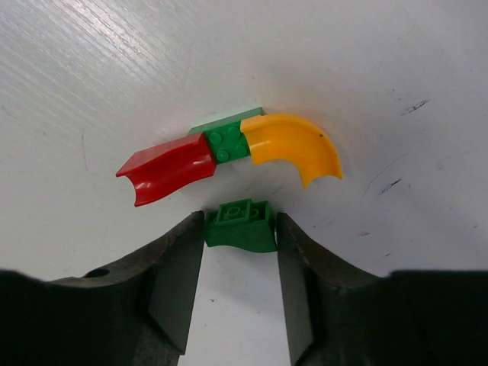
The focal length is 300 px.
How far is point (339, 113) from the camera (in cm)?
12.0
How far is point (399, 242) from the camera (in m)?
0.151
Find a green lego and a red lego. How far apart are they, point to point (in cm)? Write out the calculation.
Green lego: at (242, 224), depth ≈ 13.6 cm
Red lego: at (160, 169), depth ≈ 11.6 cm
Gap across the image ≈ 4.0 cm
Depth gap = 13.6 - 11.6 = 2.0 cm
Distance = √(gap across the image² + depth gap²) = √(4.0² + 2.0²) = 4.5 cm
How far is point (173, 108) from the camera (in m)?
0.124
